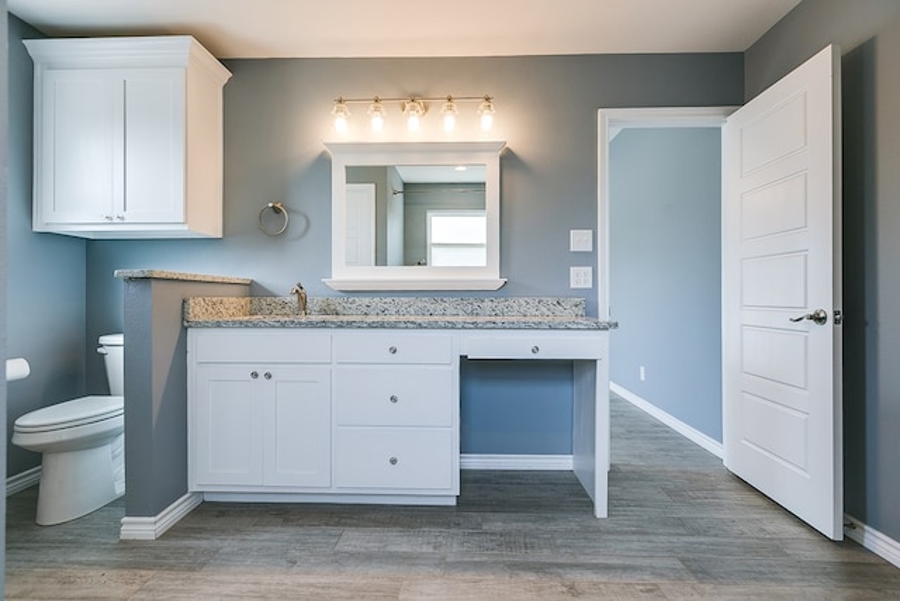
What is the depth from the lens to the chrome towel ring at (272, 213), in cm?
262.7
